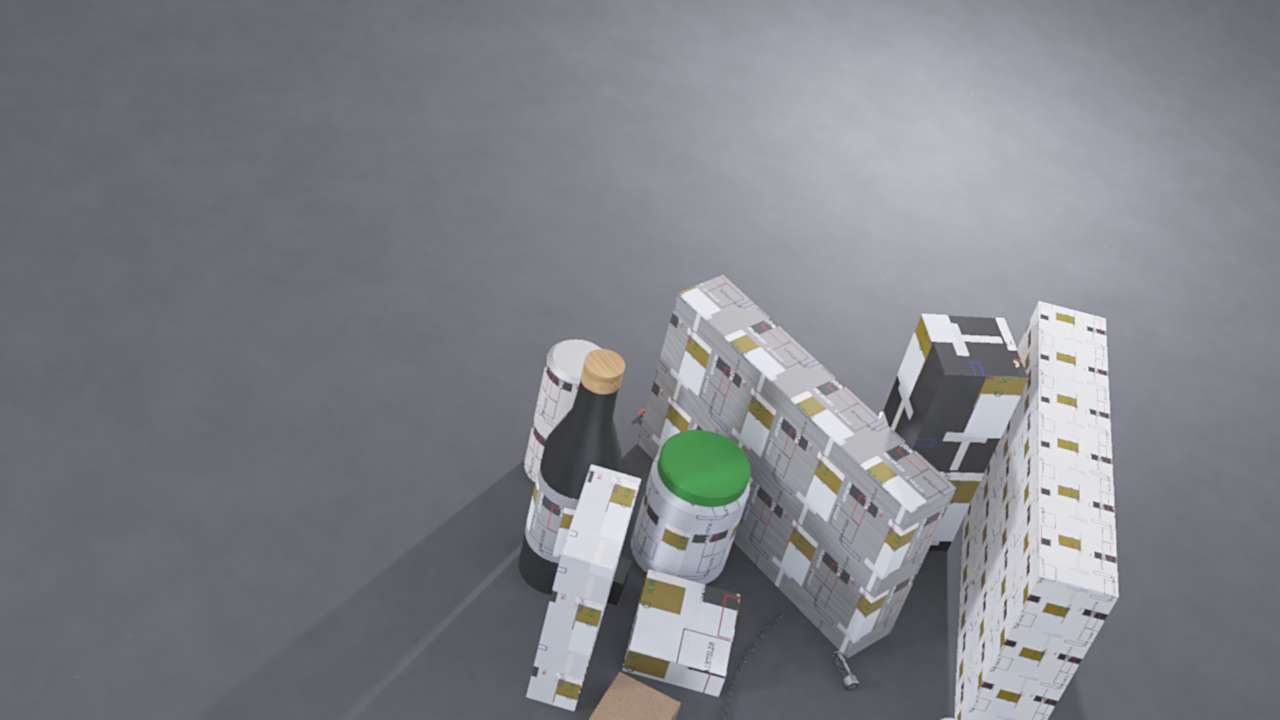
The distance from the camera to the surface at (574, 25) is 2.05 meters.
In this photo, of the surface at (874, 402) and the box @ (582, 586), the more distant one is the surface at (874, 402).
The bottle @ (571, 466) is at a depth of 1.33 meters.
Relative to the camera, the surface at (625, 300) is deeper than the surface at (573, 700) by 0.37 meters.
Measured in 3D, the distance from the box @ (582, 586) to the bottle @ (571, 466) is 0.11 meters.
